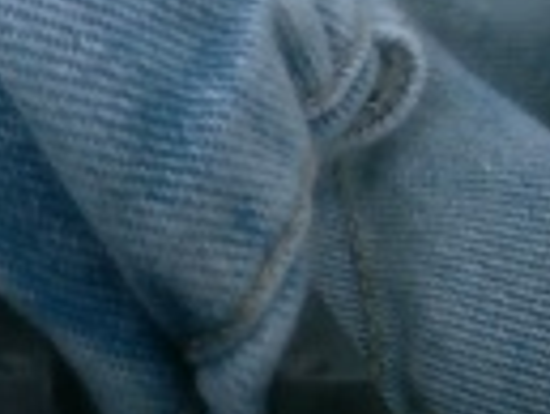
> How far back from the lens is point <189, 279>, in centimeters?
about 8.5 centimeters
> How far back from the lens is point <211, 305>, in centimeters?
about 8.6 centimeters
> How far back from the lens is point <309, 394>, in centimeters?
about 8.3 centimeters
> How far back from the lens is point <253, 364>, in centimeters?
about 8.7 centimeters
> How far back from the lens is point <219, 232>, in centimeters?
about 8.5 centimeters
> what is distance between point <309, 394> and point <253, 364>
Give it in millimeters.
about 6 millimeters
